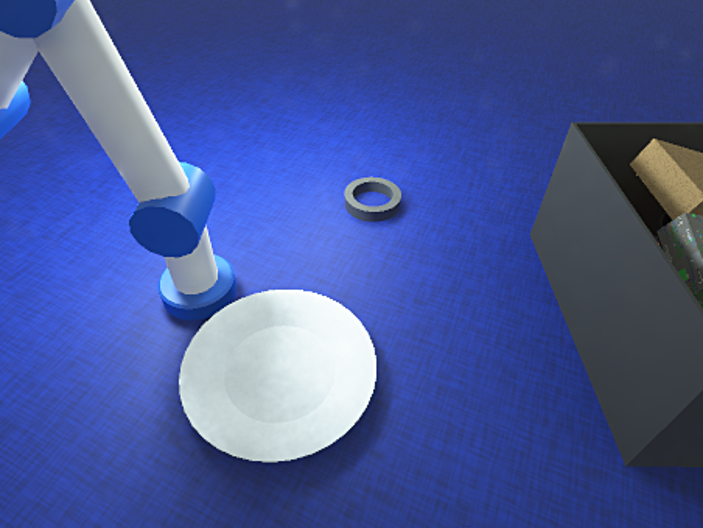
Depth to point (x=538, y=394), please. Answer in centimeters.
64.1 centimetres
Along the viewing direction, how far away is the plate at (x=277, y=376) (centimeters)?
64.5 centimetres
Tell me if point (x=36, y=22) is beyond 74 centimetres from the camera. Return a boolean.
false
